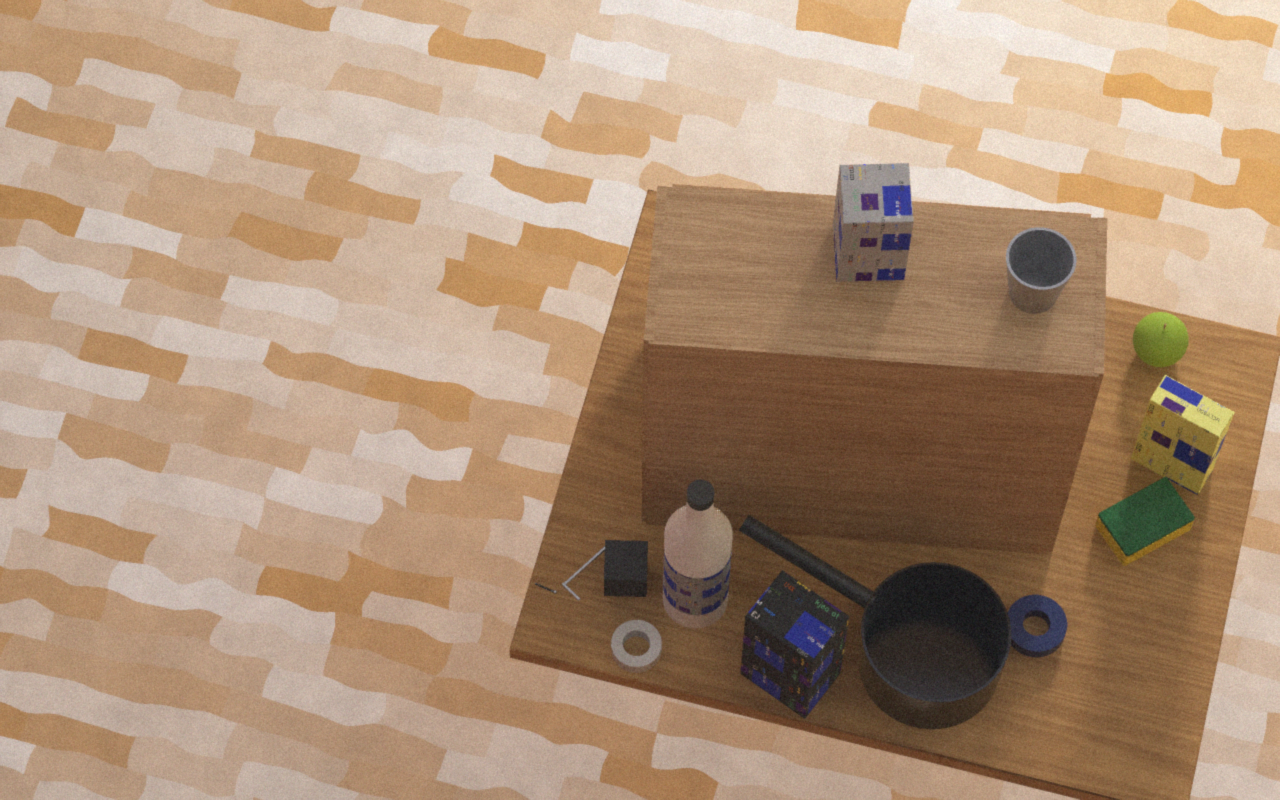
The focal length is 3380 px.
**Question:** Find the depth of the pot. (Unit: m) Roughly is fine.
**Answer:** 3.9

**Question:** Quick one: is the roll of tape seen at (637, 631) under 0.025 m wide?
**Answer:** nope

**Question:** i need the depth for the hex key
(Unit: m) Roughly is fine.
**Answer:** 3.9

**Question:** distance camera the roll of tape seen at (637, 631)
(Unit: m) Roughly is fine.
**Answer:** 3.9

